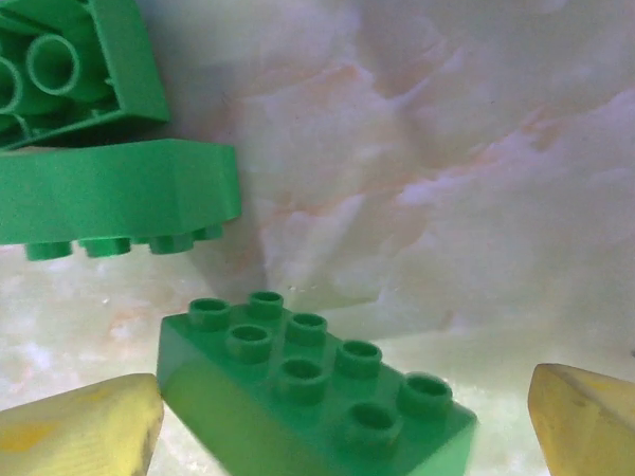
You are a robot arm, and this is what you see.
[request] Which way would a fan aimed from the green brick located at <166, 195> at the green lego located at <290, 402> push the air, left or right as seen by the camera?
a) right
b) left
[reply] a) right
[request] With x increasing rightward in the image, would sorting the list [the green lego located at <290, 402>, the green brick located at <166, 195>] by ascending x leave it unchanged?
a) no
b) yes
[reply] a) no
